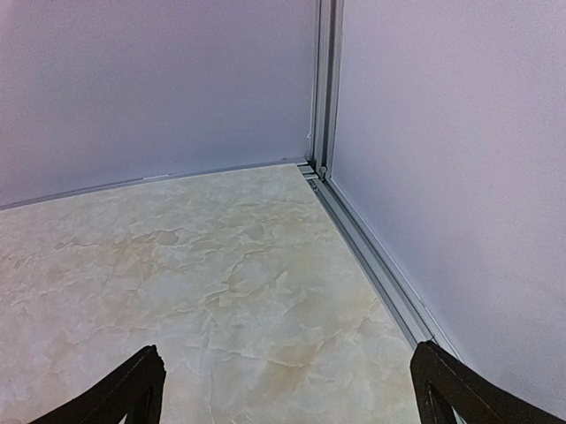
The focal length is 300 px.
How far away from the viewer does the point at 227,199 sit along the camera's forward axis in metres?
0.375

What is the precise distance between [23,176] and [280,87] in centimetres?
45.1

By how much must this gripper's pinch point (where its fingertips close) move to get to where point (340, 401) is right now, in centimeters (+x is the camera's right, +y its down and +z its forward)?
(3.7, 7.8, 8.2)

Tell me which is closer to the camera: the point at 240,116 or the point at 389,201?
the point at 389,201

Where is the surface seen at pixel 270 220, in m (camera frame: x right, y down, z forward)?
(-0.016, 0.011, 0.340)

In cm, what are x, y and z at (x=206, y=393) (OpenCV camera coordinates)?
(-5.4, 12.7, 17.8)

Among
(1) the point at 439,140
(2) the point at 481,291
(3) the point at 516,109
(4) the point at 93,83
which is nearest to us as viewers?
(3) the point at 516,109

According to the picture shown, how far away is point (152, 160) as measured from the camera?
0.434 metres

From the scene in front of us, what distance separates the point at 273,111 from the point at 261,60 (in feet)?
0.272

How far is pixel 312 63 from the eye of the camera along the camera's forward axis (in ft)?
1.362

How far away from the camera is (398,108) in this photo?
0.945 feet

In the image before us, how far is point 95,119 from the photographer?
14.54 inches

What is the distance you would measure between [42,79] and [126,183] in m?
0.215

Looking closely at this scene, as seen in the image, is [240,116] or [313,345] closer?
[313,345]

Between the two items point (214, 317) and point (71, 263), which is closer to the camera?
point (214, 317)

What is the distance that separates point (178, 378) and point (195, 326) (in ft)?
0.158

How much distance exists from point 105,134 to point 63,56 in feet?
0.454

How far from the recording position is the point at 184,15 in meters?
0.327

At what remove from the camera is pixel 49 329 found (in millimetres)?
201

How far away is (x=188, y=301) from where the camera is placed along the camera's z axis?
0.244 meters

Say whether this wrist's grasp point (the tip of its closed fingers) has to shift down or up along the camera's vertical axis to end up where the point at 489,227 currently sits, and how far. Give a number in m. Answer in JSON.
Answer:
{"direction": "up", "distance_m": 0.040}

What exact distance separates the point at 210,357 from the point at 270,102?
360mm

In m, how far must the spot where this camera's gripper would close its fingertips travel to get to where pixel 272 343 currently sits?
0.131

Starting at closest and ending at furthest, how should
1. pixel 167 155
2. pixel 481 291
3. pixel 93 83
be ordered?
pixel 481 291 → pixel 93 83 → pixel 167 155

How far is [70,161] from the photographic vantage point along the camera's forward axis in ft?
1.273

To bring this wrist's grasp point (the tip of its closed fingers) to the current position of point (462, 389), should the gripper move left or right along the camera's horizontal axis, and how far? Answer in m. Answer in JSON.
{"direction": "right", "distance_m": 0.046}

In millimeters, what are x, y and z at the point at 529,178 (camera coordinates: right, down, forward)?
(162, -21, 153)
